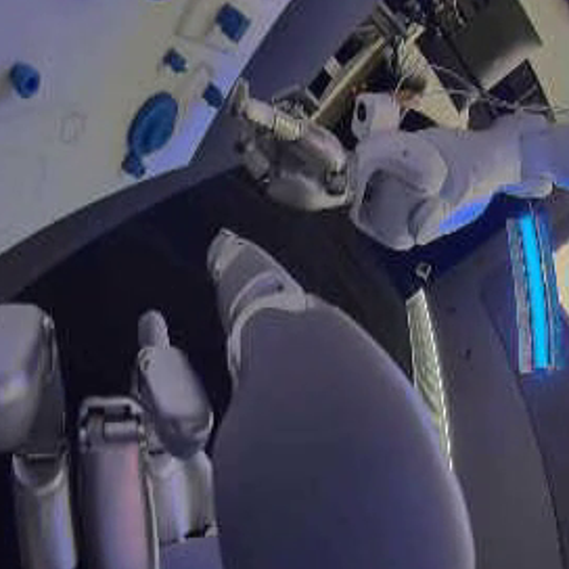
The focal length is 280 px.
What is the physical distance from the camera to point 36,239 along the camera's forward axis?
0.209 m

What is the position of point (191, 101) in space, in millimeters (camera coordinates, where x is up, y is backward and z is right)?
(181, -310, -102)

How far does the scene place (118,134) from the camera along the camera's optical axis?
23.0cm

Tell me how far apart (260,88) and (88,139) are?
335mm

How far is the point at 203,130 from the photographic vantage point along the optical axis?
0.403 m

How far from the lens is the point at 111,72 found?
171 millimetres

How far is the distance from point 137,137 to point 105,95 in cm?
6.3

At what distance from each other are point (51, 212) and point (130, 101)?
108 mm

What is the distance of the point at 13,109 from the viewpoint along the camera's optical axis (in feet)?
0.355

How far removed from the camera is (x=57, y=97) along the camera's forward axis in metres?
0.138

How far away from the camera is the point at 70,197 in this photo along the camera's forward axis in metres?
0.218

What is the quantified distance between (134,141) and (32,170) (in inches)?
4.30

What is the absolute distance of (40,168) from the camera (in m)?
0.160

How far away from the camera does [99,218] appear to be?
307 millimetres

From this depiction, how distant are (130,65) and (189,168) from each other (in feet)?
0.955

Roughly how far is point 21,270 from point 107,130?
0.475 ft

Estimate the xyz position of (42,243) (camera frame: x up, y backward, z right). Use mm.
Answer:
(49, -223, -242)

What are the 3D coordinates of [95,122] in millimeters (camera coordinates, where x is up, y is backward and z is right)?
(117, -190, -146)
